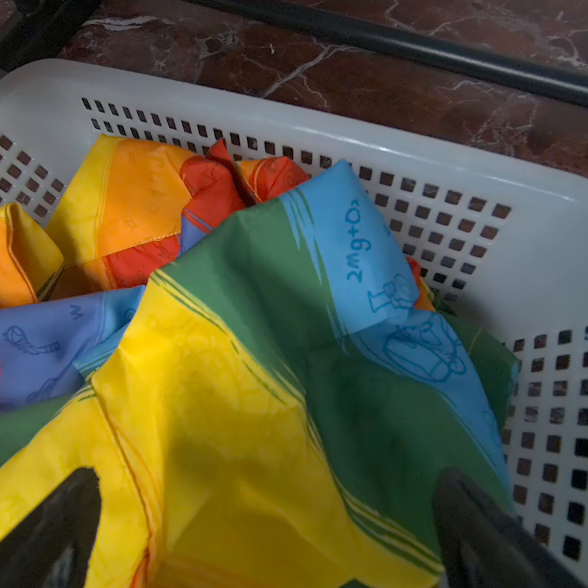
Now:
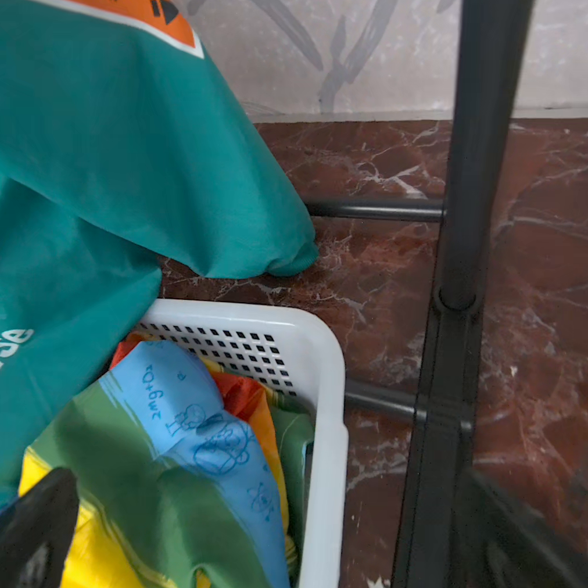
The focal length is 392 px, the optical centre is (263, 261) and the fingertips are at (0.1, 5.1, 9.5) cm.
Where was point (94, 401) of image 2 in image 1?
[269, 227]
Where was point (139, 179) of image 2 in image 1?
out of view
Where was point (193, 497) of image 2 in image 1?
[414, 407]
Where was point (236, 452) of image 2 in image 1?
[447, 356]
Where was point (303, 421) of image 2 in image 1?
[488, 336]
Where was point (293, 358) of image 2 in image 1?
[512, 250]
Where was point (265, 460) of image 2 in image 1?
[475, 375]
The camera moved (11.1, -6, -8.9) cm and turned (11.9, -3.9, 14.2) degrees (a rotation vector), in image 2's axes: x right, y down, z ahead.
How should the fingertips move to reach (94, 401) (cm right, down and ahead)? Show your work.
Match in image 1: (269, 227)
Lens distortion: small
With the camera's turn undone = (269, 227) rotated by (-11.9, 3.9, -14.2) degrees = (297, 304)
Parallax in x = 297 - 94 = 203 px
Pixels from centre = 297 - 263 = 34 px
Depth = (focal length * move right - pixels from centre * move ahead) / parallax = (392 * 11.1 - 34 * (-8.9)) / 203 = (4351.2 - (-302.6)) / 203 = 4653.8 / 203 = 22.9 cm
Right of the camera: about -9.9 cm
Down from the camera: about 7.6 cm
From the fingertips = (right, down, depth) - fingertips = (-9.9, 7.6, 22.9) - (0.1, 5.1, 9.5) = (-10.0, 2.5, 13.4) cm
If I closed now, would that point be between the fingertips? no
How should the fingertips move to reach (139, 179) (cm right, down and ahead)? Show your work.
Match in image 1: out of view, so can't triangulate
Depth: about 22.3 cm
Right of the camera: about -7.1 cm
Down from the camera: about -4.3 cm
From the fingertips = (right, down, depth) - fingertips = (-7.1, -4.3, 22.3) - (0.1, 5.1, 9.5) = (-7.2, -9.4, 12.8) cm
If I closed now, would that point be between the fingertips? no
